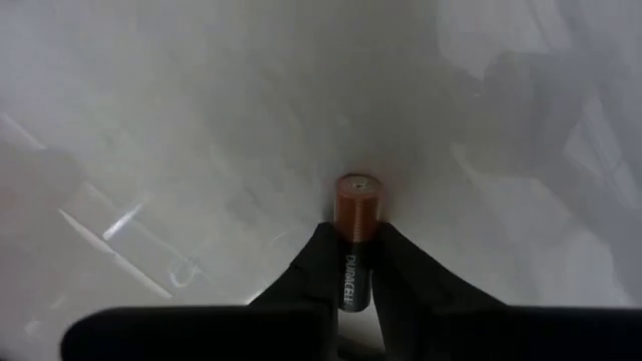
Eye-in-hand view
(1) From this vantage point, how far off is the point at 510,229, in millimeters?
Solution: Somewhere near 98 millimeters.
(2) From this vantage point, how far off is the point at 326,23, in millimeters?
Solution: Somewhere near 76 millimeters.
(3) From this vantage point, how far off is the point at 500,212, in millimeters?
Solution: Somewhere near 95 millimeters.
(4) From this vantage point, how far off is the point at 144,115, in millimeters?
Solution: Somewhere near 94 millimeters.
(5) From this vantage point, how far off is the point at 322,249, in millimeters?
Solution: Somewhere near 83 millimeters.
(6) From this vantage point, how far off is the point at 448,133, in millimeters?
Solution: Somewhere near 86 millimeters.
